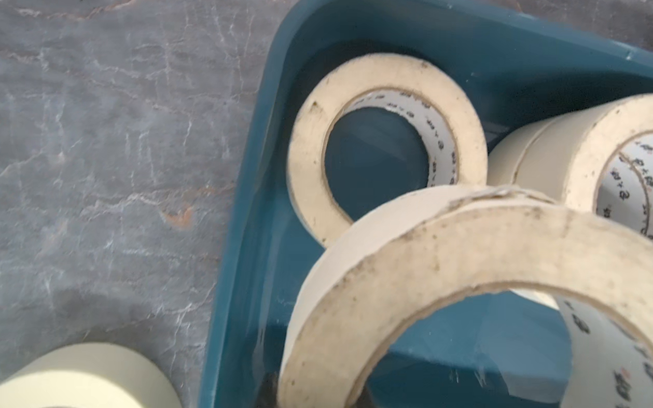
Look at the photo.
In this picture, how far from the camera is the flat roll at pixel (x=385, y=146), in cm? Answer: 24 cm
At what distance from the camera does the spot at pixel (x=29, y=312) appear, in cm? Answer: 21 cm
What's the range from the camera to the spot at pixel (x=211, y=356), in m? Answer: 0.15 m
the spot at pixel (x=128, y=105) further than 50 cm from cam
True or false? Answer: false
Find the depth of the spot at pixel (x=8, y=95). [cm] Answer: 21 cm
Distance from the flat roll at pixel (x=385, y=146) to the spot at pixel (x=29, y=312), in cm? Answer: 25 cm
